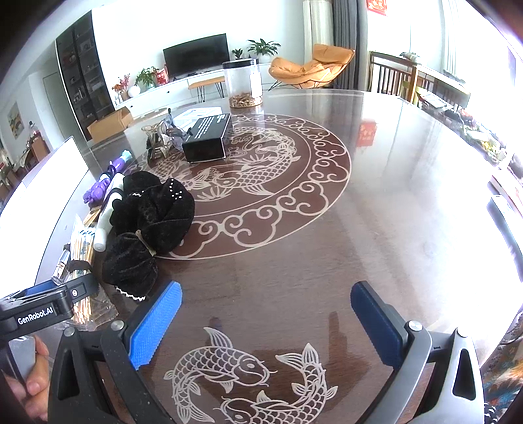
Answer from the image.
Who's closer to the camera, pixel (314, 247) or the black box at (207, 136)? pixel (314, 247)
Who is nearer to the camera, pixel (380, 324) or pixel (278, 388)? pixel (380, 324)
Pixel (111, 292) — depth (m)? 0.142
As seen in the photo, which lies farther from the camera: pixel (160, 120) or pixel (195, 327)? pixel (160, 120)
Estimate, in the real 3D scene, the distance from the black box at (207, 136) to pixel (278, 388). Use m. 0.269
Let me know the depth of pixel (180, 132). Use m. 0.295
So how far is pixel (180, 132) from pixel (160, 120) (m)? 0.246
